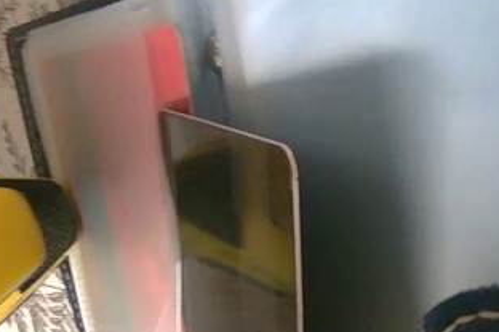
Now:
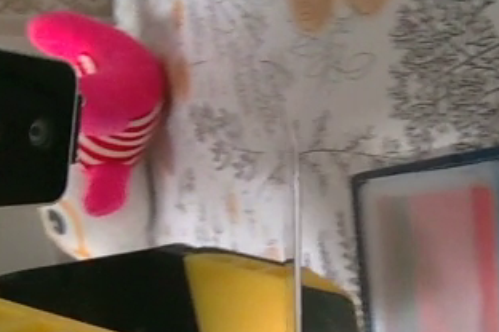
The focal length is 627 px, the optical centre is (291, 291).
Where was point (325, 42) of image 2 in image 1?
out of view
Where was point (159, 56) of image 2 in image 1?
out of view
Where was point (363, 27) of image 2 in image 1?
out of view
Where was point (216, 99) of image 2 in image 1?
out of view
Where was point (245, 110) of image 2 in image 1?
out of view
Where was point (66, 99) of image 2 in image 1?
moved
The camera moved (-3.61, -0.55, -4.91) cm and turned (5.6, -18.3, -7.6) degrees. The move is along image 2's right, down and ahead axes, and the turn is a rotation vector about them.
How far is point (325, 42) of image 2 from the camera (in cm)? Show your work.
In image 1: out of view, so can't triangulate
Depth by eye ≈ 24.3 cm
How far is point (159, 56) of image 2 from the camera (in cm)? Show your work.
In image 1: out of view, so can't triangulate
Depth by eye ≈ 44.0 cm
